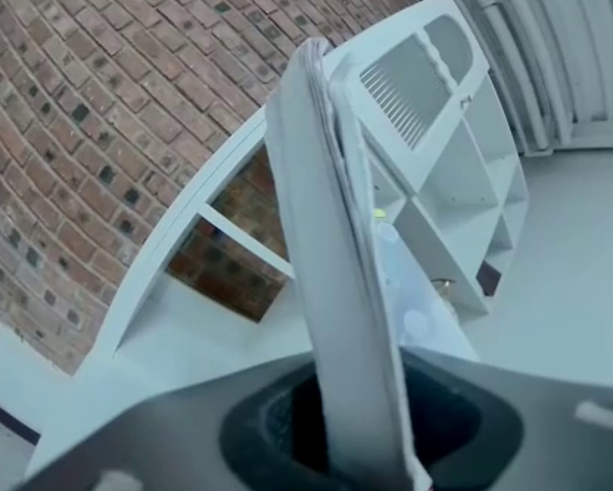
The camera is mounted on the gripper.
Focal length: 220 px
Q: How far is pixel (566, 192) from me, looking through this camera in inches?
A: 30.1 in
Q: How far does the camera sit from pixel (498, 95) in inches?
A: 36.0 in
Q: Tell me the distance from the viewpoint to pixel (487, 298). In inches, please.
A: 25.5 in
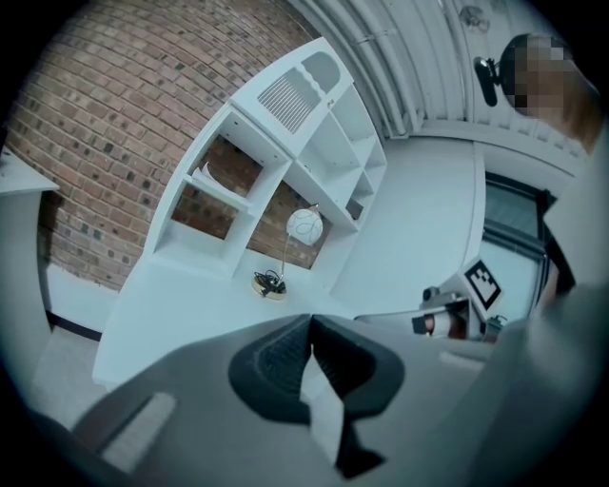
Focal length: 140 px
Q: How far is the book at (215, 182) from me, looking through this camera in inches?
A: 13.3 in
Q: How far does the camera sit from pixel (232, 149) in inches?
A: 23.1 in
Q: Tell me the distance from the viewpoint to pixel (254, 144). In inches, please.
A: 18.2 in
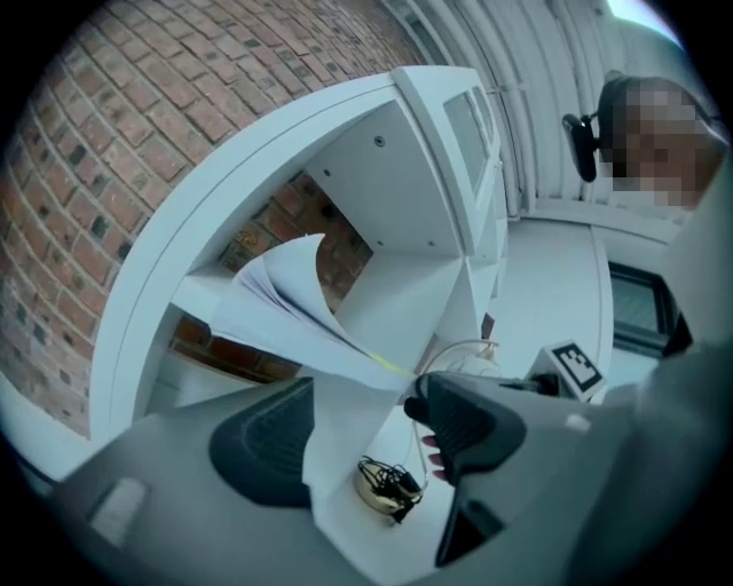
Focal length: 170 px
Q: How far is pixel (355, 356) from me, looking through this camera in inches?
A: 3.8 in
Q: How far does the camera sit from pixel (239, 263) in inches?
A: 12.2 in
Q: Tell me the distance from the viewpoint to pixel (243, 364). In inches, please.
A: 13.4 in
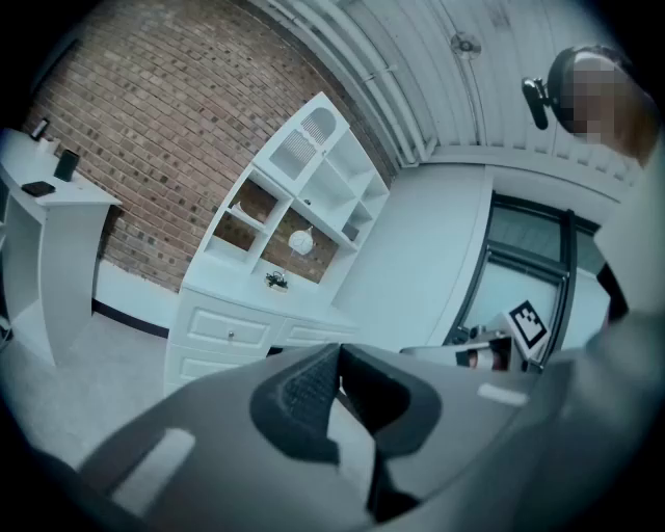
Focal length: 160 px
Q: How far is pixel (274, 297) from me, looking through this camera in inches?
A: 27.6 in
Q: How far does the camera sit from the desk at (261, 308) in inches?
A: 21.0 in
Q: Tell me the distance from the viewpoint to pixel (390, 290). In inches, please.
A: 51.2 in
